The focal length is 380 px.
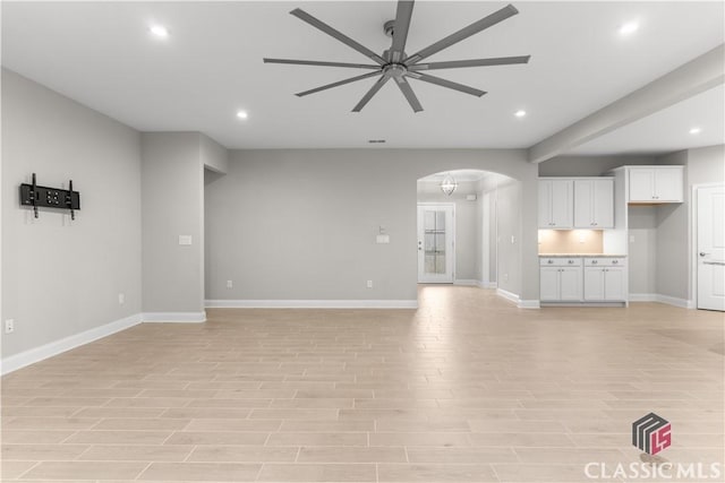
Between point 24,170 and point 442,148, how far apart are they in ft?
18.4

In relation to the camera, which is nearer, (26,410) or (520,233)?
(26,410)

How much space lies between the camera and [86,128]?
4480mm

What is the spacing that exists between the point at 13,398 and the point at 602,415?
431 cm

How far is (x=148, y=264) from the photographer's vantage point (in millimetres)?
5582

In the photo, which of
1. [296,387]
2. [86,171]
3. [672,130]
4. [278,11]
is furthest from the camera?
[672,130]

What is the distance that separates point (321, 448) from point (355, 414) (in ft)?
1.49

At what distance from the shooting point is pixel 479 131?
555cm

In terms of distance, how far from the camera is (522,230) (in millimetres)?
6707

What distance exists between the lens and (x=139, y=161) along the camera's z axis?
5.56 meters

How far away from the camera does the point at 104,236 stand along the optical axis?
15.7 ft

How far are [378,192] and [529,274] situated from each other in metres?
3.03

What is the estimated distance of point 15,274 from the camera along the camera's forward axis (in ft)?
11.5

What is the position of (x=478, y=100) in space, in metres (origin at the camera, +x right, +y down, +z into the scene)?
(1.30, -1.59, 4.23)

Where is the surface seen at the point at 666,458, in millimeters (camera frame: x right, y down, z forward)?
(1692, 1210, 2100)

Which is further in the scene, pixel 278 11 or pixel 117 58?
pixel 117 58

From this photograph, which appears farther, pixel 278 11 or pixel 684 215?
pixel 684 215

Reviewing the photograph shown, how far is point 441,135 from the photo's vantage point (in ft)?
18.8

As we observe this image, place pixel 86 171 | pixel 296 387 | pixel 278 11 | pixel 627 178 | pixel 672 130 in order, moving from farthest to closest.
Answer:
pixel 627 178
pixel 672 130
pixel 86 171
pixel 296 387
pixel 278 11

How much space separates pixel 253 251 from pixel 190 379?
3546mm

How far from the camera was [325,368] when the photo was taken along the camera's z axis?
11.7 feet

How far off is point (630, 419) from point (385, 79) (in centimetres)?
291

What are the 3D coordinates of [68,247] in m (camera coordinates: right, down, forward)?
(-3.26, 0.06, 4.18)
